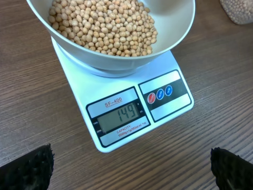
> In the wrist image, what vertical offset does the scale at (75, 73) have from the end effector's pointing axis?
Moving 0.3 cm up aligns it.
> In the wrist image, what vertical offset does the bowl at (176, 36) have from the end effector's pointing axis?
Moving 4.9 cm up aligns it.
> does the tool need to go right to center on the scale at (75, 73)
no
